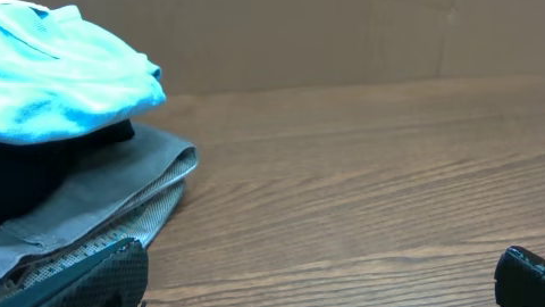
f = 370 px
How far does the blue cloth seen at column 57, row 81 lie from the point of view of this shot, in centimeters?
About 23.4 cm

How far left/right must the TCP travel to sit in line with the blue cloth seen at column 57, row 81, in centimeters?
Left 17.1 cm

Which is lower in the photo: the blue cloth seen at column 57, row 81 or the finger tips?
The finger tips

